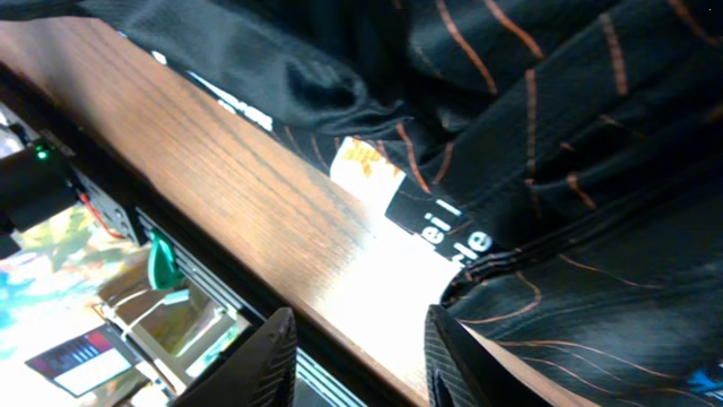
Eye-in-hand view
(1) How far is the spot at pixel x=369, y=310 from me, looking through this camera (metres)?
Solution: 0.211 m
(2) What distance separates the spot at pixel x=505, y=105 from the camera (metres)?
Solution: 0.081 m
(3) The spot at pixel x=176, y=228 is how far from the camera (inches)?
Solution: 12.0 in
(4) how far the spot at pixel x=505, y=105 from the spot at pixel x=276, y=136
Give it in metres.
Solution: 0.094 m
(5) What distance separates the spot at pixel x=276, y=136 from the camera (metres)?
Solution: 0.148 m
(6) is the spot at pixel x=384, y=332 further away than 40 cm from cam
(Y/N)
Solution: N
